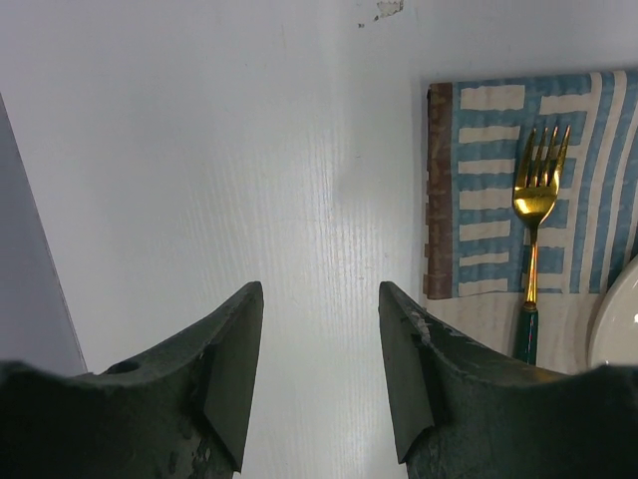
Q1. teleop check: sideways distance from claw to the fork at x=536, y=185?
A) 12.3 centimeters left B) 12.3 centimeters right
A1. B)

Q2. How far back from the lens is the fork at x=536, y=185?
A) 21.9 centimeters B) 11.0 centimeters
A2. A)

